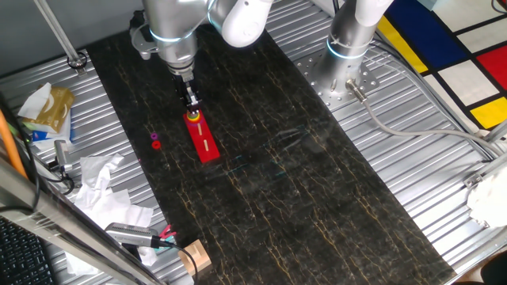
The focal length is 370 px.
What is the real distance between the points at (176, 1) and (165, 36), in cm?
8.9
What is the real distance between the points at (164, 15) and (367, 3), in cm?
48.4
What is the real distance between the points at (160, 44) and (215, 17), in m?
0.156
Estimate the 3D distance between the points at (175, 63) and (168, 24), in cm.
11.6
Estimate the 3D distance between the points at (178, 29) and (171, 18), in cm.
3.4
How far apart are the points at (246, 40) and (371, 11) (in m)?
0.366
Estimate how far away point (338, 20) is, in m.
1.003
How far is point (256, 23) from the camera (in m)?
0.731
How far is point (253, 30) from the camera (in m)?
0.743
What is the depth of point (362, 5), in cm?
89.0
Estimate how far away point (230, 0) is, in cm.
70.8
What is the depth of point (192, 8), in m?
0.745
